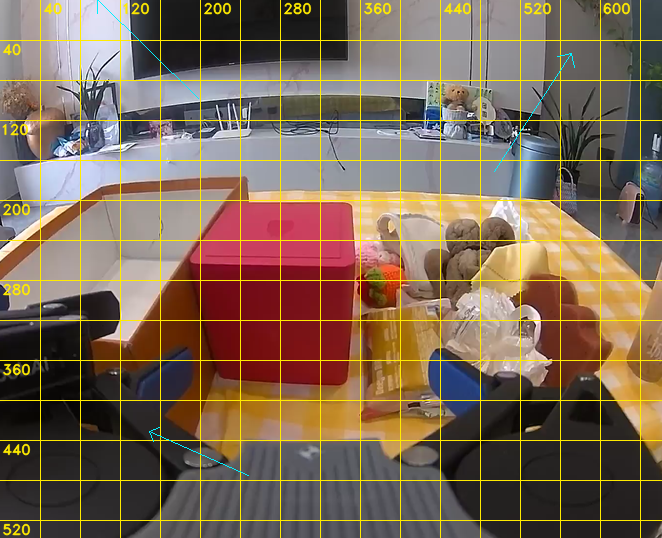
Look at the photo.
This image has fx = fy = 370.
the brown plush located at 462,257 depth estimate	0.4 m.
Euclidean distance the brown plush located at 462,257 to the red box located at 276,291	0.2 m.
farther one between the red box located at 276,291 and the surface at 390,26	The surface at 390,26.
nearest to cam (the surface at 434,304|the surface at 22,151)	The surface at 434,304.
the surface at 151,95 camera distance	1.8 m.
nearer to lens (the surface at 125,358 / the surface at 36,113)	The surface at 125,358.
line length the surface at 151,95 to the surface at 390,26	1.4 m.
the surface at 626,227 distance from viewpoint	1.6 m.
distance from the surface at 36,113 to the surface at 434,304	2.5 m.
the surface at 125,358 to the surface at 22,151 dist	2.5 m.
